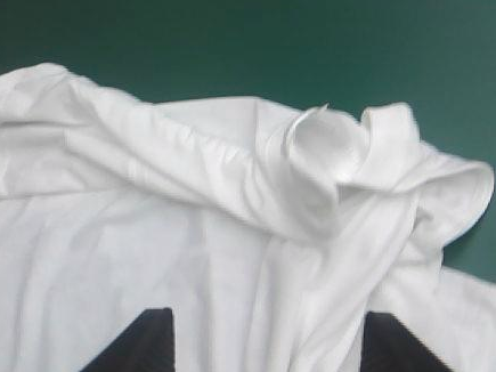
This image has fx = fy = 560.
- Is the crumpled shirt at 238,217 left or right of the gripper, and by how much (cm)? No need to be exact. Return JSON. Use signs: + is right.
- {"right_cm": -2}
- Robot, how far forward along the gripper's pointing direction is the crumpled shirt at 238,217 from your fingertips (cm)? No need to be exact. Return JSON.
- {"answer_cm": 30}
